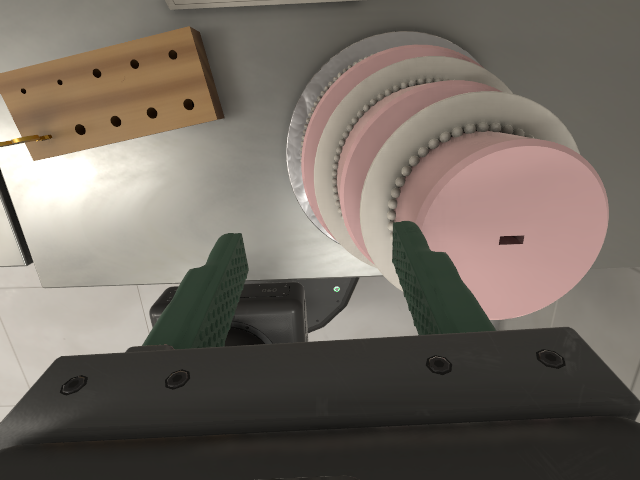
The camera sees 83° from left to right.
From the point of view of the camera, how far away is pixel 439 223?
0.189 m

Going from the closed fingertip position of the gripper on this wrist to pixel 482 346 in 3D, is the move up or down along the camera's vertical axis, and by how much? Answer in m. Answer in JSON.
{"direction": "down", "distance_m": 0.018}

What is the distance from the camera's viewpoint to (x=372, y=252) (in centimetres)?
25.6

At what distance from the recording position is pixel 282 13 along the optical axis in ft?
1.449

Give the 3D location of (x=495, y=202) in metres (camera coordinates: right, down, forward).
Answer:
(0.090, -0.019, 0.185)

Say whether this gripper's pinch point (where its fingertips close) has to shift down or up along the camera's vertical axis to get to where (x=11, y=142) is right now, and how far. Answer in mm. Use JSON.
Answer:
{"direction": "up", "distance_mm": 114}

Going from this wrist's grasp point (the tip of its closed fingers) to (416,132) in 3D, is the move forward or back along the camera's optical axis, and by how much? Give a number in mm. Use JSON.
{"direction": "forward", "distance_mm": 62}

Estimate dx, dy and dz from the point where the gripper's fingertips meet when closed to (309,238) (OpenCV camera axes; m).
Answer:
(-0.015, -0.005, 0.383)

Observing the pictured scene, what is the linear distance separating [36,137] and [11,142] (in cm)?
2.7

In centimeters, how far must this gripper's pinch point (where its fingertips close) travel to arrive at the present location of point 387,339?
9.1

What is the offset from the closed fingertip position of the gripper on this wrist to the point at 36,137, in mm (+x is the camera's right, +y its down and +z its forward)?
(-323, -120, 248)

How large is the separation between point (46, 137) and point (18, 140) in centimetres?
5.6

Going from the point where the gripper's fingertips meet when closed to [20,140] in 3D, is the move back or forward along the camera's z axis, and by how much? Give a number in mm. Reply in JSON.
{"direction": "forward", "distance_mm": 237}

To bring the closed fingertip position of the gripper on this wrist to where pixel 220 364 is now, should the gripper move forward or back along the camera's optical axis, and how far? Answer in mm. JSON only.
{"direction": "back", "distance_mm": 91}

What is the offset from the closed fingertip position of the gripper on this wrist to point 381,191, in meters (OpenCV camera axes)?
(0.042, -0.035, 0.076)

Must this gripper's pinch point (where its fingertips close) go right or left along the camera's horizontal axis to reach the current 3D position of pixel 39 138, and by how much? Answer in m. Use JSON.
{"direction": "left", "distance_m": 0.326}

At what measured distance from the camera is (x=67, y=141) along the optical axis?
1.509 feet

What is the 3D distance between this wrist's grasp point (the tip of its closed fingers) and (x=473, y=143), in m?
0.106

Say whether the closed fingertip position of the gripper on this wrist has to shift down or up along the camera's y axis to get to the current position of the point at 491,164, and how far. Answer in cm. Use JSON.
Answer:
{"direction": "up", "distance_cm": 4.0}
